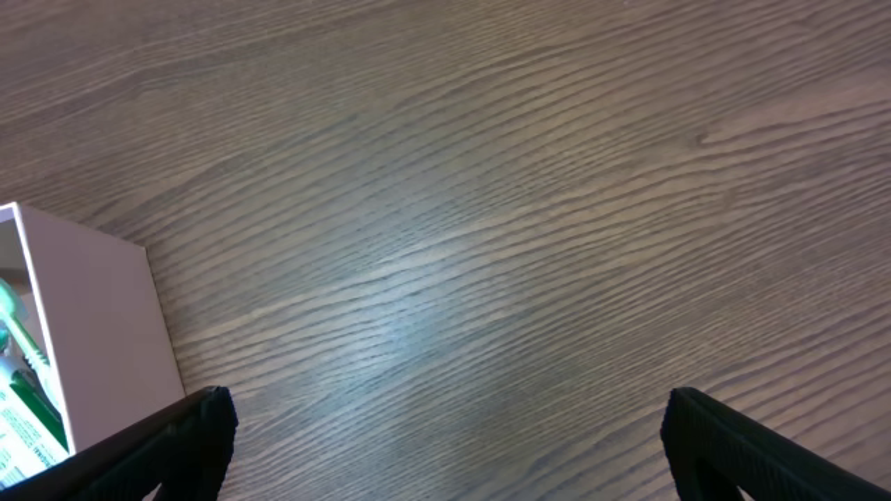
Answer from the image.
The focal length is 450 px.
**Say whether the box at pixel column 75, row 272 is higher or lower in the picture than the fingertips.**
higher

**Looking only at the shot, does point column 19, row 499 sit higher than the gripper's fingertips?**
no

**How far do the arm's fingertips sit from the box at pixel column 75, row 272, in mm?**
255

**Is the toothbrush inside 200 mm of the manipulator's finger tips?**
no

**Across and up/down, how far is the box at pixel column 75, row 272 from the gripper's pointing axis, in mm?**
left: 204, down: 44

